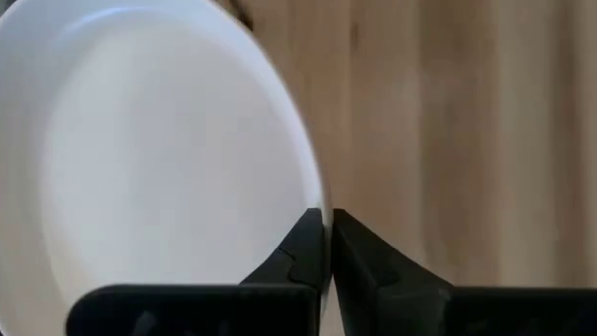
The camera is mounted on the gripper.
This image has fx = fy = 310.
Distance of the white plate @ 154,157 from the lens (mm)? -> 141 mm
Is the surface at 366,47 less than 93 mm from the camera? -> Nope
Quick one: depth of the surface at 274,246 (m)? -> 0.121 m
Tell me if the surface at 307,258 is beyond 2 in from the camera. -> Yep
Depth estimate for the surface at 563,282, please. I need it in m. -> 0.173 m
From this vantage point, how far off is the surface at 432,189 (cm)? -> 19.4 cm
